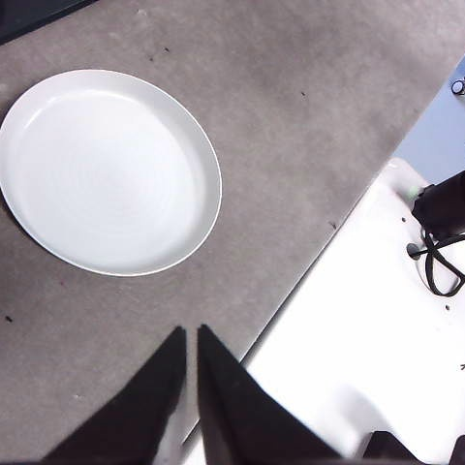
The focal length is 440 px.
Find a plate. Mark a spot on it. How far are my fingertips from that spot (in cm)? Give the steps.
Where the fingertips would meet: at (195, 338), depth: about 12.3 cm
Plate: at (108, 169), depth: about 37.6 cm
Ahead = object depth - fingertip depth = 37.6 - 12.3 = 25.3 cm
Right of the fingertips: about -7.2 cm
Down from the fingertips: about -8.4 cm
Distance = sqrt(ahead^2 + right^2 + down^2) = sqrt(25.3^2 + (-7.2)^2 + (-8.4)^2) = 27.6 cm
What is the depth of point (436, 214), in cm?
48.8
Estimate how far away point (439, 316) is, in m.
0.476
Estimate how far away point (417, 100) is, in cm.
60.3
